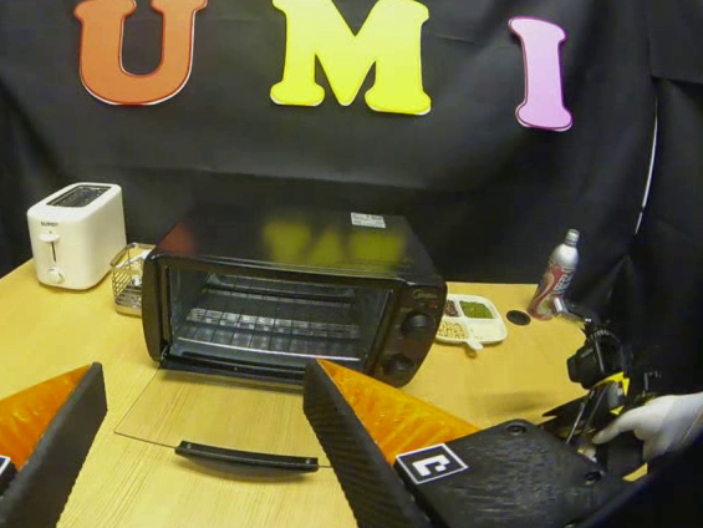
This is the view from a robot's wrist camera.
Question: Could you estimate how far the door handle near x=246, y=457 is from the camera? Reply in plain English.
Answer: Roughly 13.7 inches from the viewpoint.

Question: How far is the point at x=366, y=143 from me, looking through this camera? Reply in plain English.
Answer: Approximately 31.5 inches.

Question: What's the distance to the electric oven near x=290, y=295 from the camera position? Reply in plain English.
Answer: That's 23.4 inches.

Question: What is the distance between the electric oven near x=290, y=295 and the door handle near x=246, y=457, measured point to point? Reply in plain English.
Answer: 11.8 inches

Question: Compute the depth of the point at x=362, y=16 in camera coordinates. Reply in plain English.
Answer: Maybe 27.7 inches.

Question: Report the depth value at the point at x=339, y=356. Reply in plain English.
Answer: 19.5 inches or so.

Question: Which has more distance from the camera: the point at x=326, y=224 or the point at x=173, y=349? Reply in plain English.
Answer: That would be the point at x=326, y=224.

